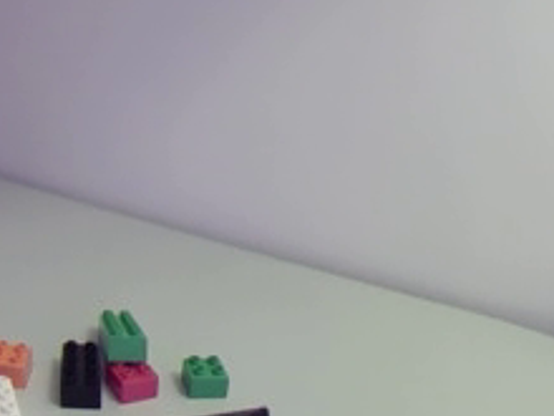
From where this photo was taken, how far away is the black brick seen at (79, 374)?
39.3 centimeters

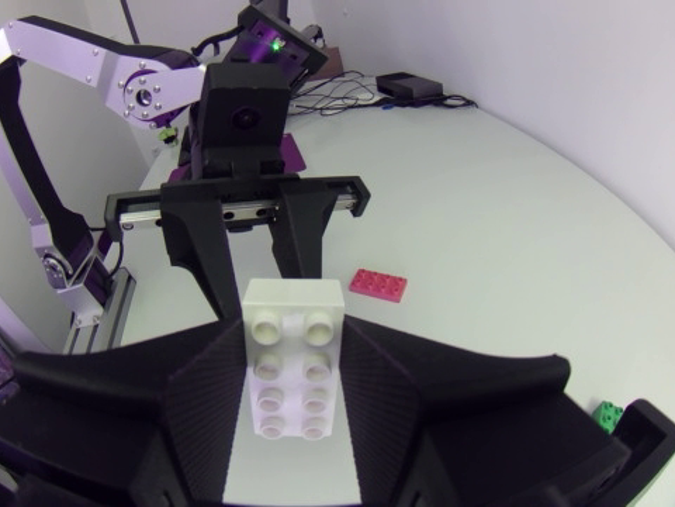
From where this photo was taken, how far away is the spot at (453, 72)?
85.1 centimeters

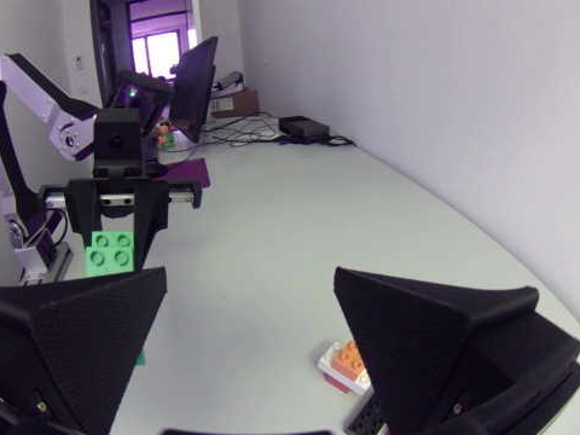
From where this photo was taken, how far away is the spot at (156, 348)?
30.5 centimeters

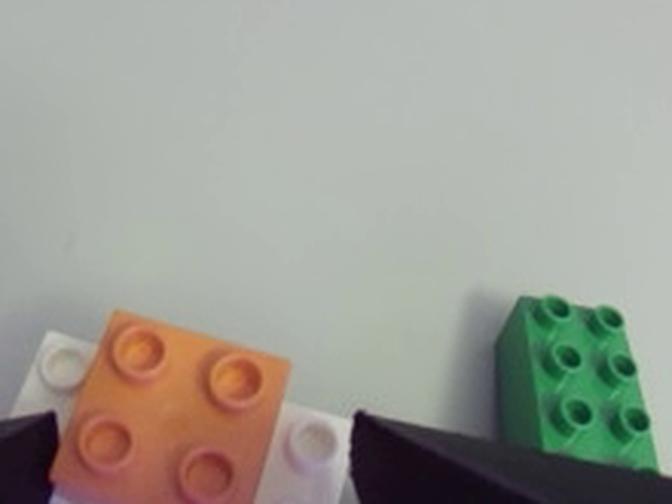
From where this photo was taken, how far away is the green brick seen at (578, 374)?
15.7 centimeters

